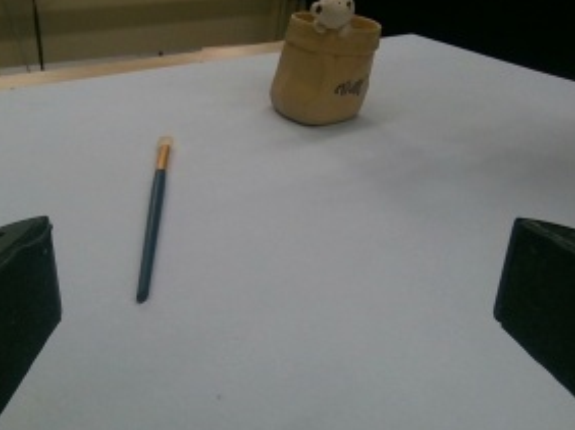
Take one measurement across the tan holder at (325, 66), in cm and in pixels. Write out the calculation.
True size ≈ 7.3 cm
Edge pixels: (282, 58), (367, 78)
Size in pixels = √((367 - 282)² + (78 - 58)²) = 87 px
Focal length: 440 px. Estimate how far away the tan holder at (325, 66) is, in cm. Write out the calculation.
Depth = focal length · true size / size in pixels = 440 · 7.3 / 87 = 36.9 cm
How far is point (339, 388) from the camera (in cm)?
17.4
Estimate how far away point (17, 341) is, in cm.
7.4
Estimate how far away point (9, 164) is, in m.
0.286
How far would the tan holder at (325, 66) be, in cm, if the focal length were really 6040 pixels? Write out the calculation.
Depth = focal length · true size / size in pixels = 6040 · 7.3 / 87 = 506.8 cm
